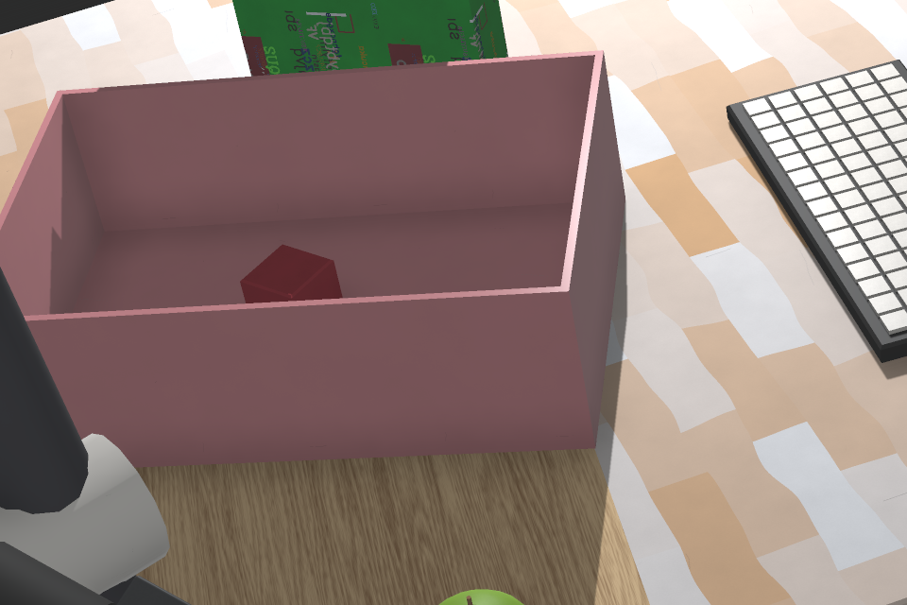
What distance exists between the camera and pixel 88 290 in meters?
1.688

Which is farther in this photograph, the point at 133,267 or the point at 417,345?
the point at 133,267

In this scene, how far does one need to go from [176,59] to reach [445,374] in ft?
1.886

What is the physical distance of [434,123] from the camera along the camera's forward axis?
165.0 centimetres

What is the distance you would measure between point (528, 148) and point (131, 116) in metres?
0.275

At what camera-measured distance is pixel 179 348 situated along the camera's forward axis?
1465 mm

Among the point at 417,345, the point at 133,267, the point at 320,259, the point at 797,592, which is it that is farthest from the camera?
the point at 133,267

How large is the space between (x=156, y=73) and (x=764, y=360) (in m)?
0.626

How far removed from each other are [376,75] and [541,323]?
0.289m

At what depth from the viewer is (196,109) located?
65.65 inches

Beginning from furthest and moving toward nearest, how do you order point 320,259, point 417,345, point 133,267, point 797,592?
1. point 133,267
2. point 320,259
3. point 417,345
4. point 797,592

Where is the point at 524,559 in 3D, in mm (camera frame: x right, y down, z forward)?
(41, 148, 1405)

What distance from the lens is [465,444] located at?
148.4 centimetres

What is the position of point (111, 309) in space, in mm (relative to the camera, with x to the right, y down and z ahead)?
(-233, 5, 1665)

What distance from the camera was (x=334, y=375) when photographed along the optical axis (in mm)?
1463

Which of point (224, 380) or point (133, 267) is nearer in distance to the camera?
point (224, 380)

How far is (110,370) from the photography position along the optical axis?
1482 mm

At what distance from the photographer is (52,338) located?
4.832 feet

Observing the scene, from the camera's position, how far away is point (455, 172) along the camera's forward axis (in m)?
1.673

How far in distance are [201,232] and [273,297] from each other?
0.163m

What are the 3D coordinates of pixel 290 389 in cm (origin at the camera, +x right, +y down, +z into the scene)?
(-9.9, 5.3, 147.4)

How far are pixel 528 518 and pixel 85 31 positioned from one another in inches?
29.20

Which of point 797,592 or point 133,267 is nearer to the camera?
point 797,592
